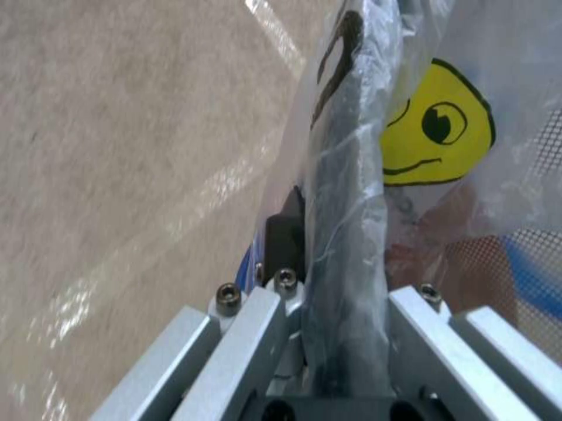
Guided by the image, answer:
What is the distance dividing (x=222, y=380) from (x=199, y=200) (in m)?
0.43

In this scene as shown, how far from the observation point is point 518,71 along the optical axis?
5.18 inches

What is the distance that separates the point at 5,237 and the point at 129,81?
0.841 ft

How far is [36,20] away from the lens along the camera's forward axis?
0.50 metres

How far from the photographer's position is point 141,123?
0.49 m

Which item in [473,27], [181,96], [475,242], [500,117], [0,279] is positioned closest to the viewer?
[473,27]

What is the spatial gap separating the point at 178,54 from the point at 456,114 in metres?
0.52

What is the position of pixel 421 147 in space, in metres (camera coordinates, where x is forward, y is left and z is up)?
(0.151, -0.075, 0.025)

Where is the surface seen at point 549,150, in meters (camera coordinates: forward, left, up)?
(0.152, -0.146, 0.024)

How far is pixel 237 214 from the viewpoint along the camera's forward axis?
0.48 m

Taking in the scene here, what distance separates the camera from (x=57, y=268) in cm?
40.2

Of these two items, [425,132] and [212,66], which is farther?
[212,66]

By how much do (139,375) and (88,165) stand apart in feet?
1.57

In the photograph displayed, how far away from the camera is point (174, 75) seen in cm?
52.6

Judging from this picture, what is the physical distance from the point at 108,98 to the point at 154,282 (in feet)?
0.84

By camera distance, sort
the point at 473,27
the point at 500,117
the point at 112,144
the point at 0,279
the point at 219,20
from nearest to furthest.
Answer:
the point at 473,27 → the point at 500,117 → the point at 0,279 → the point at 112,144 → the point at 219,20

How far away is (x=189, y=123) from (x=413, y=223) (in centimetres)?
42.3

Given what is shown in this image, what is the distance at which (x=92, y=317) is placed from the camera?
0.39m

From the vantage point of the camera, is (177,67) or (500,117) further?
(177,67)

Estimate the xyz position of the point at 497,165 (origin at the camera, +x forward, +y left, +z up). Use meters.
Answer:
(0.163, -0.126, 0.020)

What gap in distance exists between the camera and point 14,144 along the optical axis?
435 millimetres

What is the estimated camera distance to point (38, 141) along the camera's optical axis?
1.453ft

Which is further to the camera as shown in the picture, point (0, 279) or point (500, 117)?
point (0, 279)
